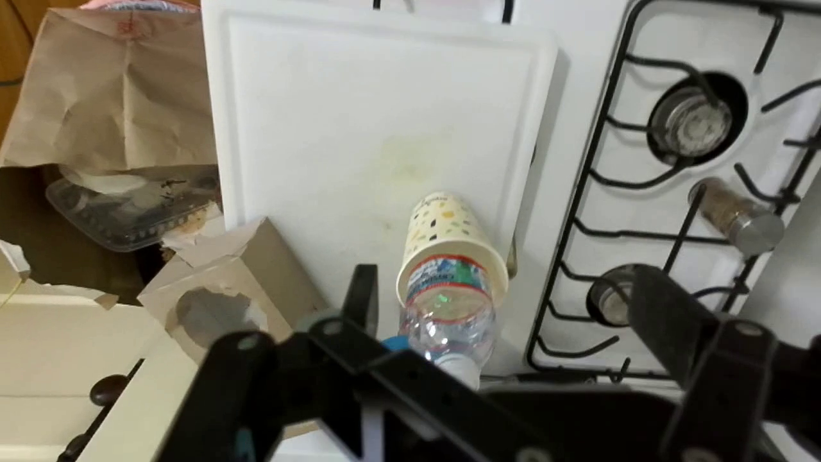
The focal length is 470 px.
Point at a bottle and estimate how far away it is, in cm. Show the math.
Location: (449, 316)
Opposite edges: (405, 310), (496, 328)
Apparent size = √((496 - 405)² + (328 - 310)²) = 93 px
True size ≈ 6.2 cm
Distance = focal length × true size / apparent size = 470 × 6.2 / 93 = 31.3 cm
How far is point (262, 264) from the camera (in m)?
0.418
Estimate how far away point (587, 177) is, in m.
0.485
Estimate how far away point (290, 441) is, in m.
0.543
